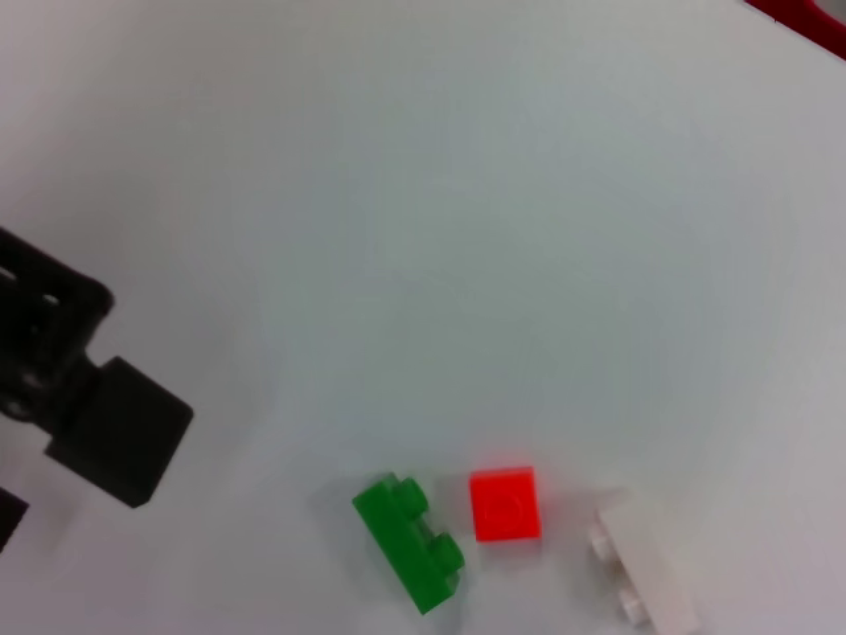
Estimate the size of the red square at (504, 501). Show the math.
Physical size ≈ 1.6 cm
Edge pixels: (501, 469), (508, 539)
Size in pixels = √((508 − 501)² + (539 − 469)²) = 70 px
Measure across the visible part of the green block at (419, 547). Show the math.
Physical size ≈ 3.1 cm
Edge pixels: (378, 482), (449, 595)
Size in pixels = √((449 − 378)² + (595 − 482)²) = 133 px
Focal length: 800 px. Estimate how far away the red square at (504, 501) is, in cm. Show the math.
Depth = focal length × physical size / size in pixels = 800 × 1.6 / 70 = 18.3 cm
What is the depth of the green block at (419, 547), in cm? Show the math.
Depth = focal length × physical size / size in pixels = 800 × 3.1 / 133 = 18.6 cm
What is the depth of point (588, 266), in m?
0.199
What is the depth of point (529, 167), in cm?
20.1
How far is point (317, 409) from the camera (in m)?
0.208
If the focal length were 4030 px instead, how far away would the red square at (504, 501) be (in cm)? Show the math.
Depth = focal length × physical size / size in pixels = 4030 × 1.6 / 70 = 92.1 cm
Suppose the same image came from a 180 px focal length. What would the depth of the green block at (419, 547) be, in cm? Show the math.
Depth = focal length × physical size / size in pixels = 180 × 3.1 / 133 = 4.2 cm
